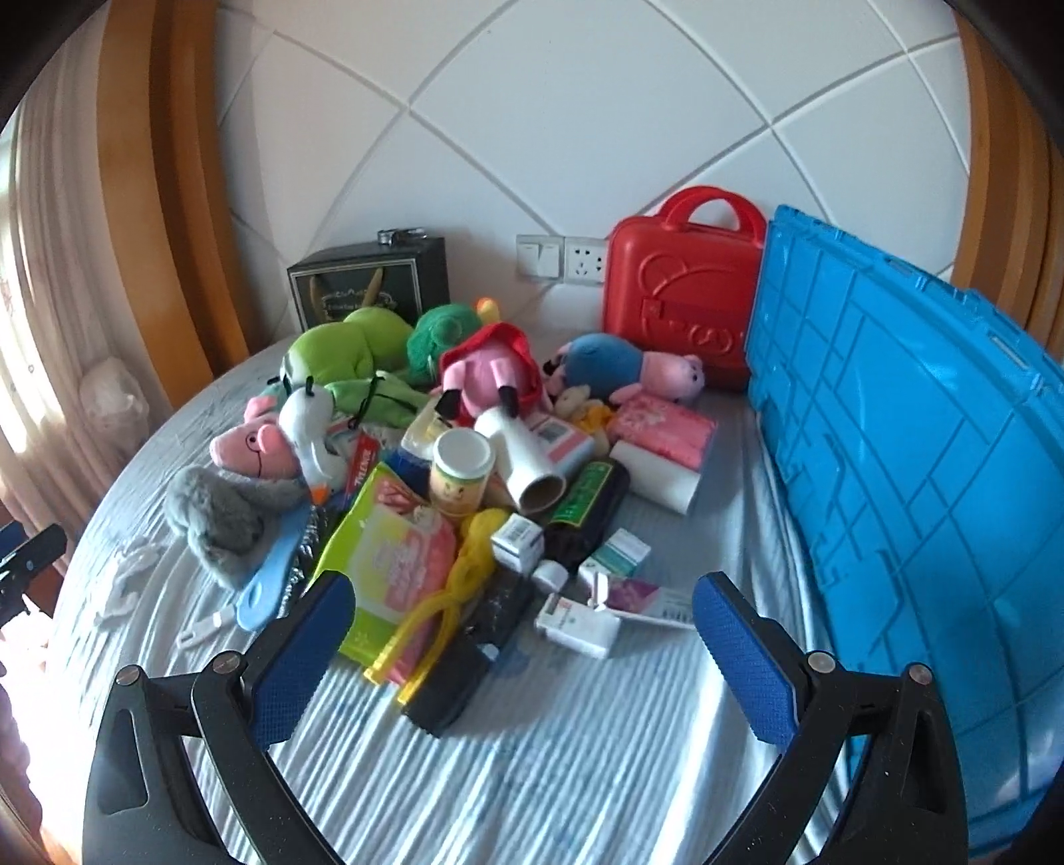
Input: Down or up: in the picture, where is the small jar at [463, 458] compared with the black box at [404, 271]?
Output: Down
Input: Find the black box at [404, 271] in the image. Is the red case at [681, 281] to the right or left of it?
Output: Right
Input: If the red case at [681, 281] were slid to the small jar, which way would it move in the image, down or up?
Output: Down
Input: If the robot picked up the red case at [681, 281], would it need to carry it left or right to reach the small jar?
Output: Left
Input: Would the robot find the small jar narrow enough for its fingers, which open to 100 millimetres?
Output: Yes
Input: does moving the black box at [404, 271] to the small jar mean bringing it closer to the camera or farther from the camera?
Output: Closer
